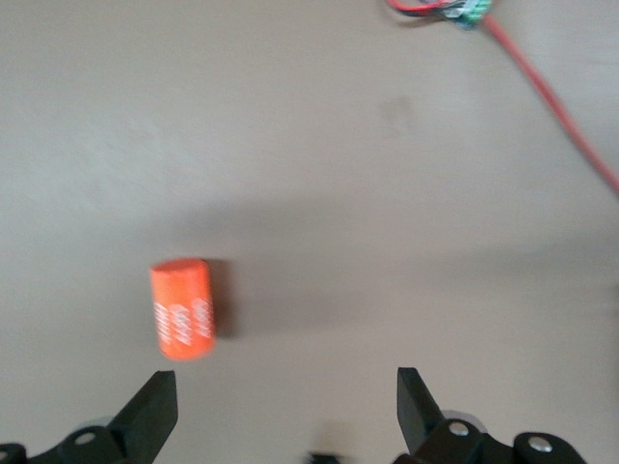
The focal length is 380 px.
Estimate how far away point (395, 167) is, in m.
0.306
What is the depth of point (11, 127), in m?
0.352
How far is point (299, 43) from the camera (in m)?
0.297
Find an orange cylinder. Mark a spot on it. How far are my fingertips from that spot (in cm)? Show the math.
Where the fingertips would meet: pixel (289, 377), depth ≈ 16.4 cm
Orange cylinder: pixel (179, 280), depth ≈ 31.4 cm
Forward = object depth - fingertip depth = 31.4 - 16.4 = 15.0 cm
Right of the fingertips ≈ -10.1 cm
Down from the fingertips ≈ -2.5 cm
Total distance = √(forward² + right² + down²) = √(15.0² + (-10.1)² + (-2.5)²) = 18.3 cm
